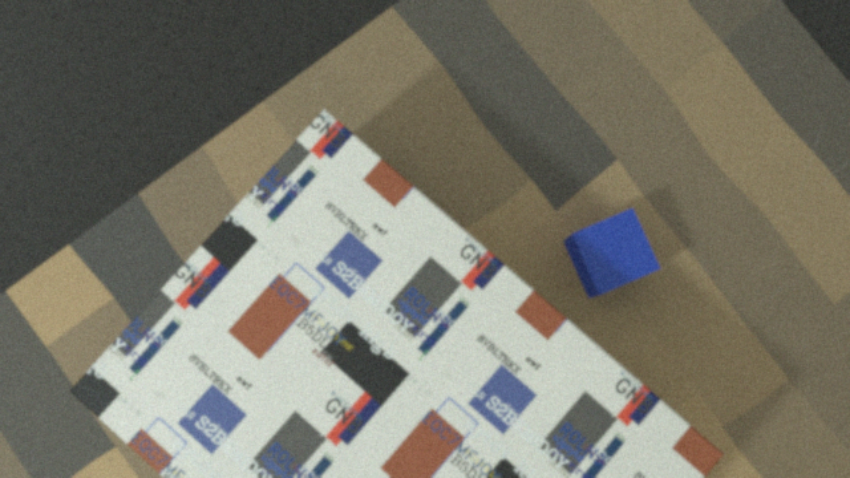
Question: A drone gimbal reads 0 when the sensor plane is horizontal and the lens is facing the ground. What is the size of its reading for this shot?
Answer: 6°

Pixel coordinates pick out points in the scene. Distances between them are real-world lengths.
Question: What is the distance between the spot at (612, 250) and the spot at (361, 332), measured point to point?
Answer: 0.118 metres

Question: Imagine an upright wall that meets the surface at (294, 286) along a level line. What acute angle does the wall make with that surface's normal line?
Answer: 0°

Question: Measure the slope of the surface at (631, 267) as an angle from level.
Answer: 0°

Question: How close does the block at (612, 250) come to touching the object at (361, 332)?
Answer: 0.021 metres

